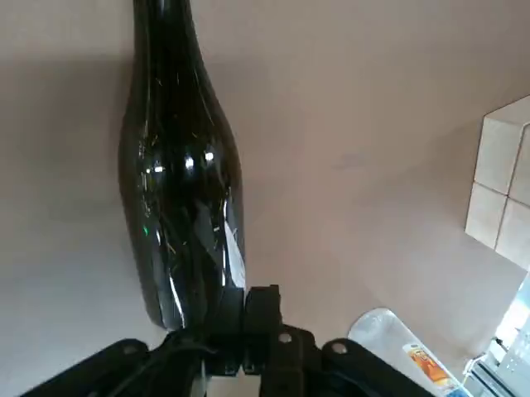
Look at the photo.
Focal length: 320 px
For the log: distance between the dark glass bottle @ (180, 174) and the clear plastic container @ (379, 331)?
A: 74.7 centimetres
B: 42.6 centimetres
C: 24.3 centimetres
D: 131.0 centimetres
B
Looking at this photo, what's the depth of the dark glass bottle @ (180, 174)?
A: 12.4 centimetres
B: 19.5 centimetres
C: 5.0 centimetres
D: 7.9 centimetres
B
